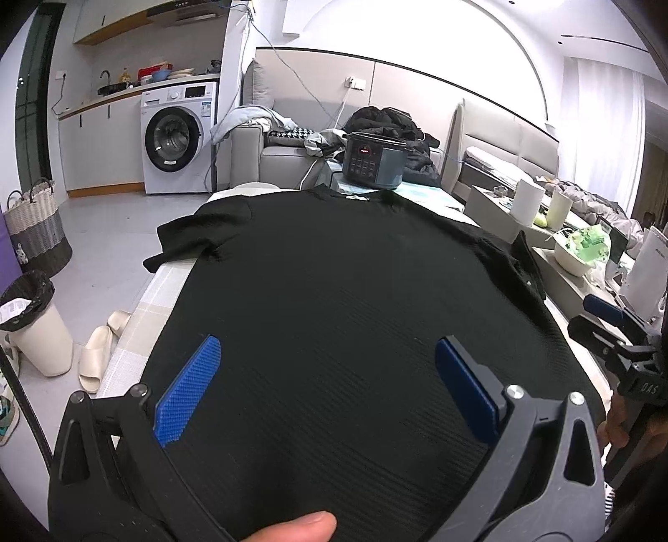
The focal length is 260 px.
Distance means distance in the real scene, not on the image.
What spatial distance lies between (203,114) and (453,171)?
9.020 ft

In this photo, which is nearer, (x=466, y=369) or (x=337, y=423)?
(x=466, y=369)

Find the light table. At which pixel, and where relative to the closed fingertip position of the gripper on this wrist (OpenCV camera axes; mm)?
[137, 317], offset (-267, 41, 153)

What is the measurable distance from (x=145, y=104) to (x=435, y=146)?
2.670m

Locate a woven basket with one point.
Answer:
(38,224)

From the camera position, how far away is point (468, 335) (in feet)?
1.077

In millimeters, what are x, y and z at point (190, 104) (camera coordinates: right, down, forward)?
(-1139, -1321, 1602)

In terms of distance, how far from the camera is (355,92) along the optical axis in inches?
93.32

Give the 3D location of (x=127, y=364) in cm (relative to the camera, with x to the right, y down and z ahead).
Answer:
(-24.0, 12.0, 21.9)

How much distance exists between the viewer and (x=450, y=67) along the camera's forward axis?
7.125 ft

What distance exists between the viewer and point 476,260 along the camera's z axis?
0.529 m

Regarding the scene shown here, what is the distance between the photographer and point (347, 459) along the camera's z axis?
0.183m

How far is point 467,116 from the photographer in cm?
246.0

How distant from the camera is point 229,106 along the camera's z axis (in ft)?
5.638

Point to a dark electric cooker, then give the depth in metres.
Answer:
[371, 161], 1.138 metres

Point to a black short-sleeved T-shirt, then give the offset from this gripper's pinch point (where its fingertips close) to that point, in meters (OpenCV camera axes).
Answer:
(334, 284), offset (0.009, -0.003, 0.256)

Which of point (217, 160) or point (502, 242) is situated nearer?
point (502, 242)

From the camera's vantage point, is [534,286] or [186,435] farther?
[534,286]

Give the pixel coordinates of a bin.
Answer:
(33, 325)

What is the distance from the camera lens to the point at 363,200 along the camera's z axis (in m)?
0.711

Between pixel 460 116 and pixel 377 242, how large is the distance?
3.072 metres

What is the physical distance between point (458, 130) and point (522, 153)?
3.834ft
